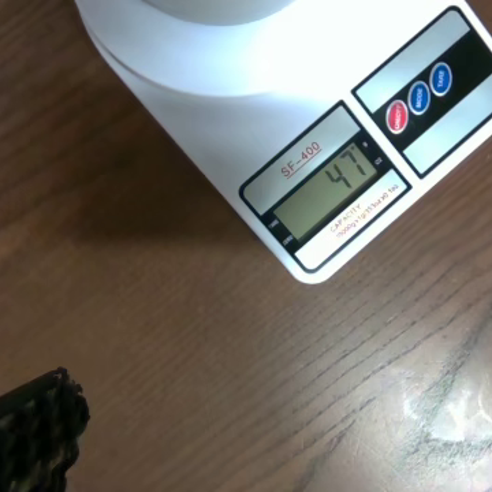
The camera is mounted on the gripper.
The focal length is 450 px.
Prompt: From the wrist camera, does the white scale located at x=223, y=96 show up left or right of the gripper?
Response: Left

Prompt: Along the gripper's own up/down axis, how far is the white scale located at x=223, y=96 from the gripper's pointing line?
Response: Up by 44 mm

Prompt: What is the depth gap between the gripper fingertips and the white scale located at x=223, y=96, along the approach direction only?
Response: Around 142 mm

